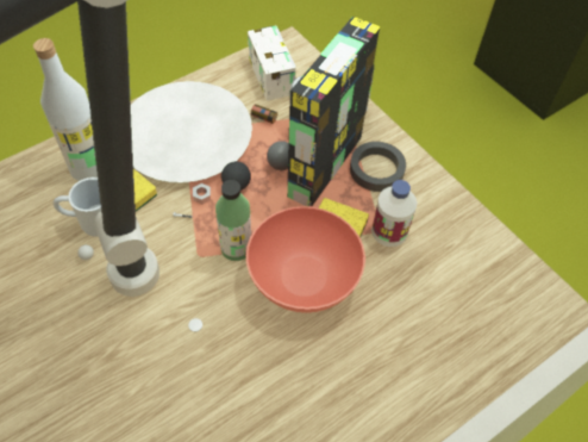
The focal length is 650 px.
Input: Tell me the distance between the camera and the ball at pixel (277, 155). Answer in centimetres. Answer in a sentence.
Output: The estimated depth of the ball at pixel (277, 155) from the camera is 120.5 cm.
Input: For my depth test, please say which of the spot at pixel (166, 39) and the bowl at pixel (305, 259) is the farther object. Answer in a sentence.
Output: Comparing the bowl at pixel (305, 259) and the spot at pixel (166, 39), the more distant object is the spot at pixel (166, 39).
Input: Which is further off, the spot at pixel (137, 87) or the bottle at pixel (233, 222)? Answer in a sentence.
Output: As for the spot at pixel (137, 87) and the bottle at pixel (233, 222), the farther away is the spot at pixel (137, 87).
